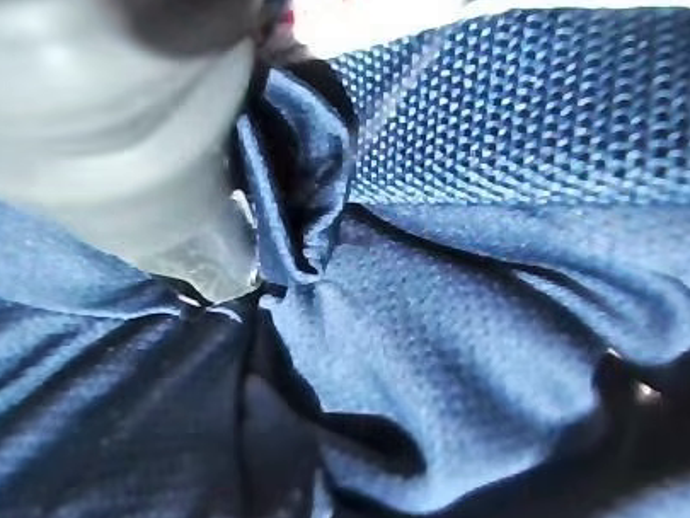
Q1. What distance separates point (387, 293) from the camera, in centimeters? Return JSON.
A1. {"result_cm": 8.9}

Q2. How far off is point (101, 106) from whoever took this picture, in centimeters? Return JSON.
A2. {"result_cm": 5.9}

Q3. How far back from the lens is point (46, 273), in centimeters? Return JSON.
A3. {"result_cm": 9.3}

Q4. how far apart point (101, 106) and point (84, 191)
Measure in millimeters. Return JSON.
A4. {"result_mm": 18}

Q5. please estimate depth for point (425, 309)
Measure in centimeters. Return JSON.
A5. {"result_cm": 8.6}

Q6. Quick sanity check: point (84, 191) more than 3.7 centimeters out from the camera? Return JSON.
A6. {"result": true}

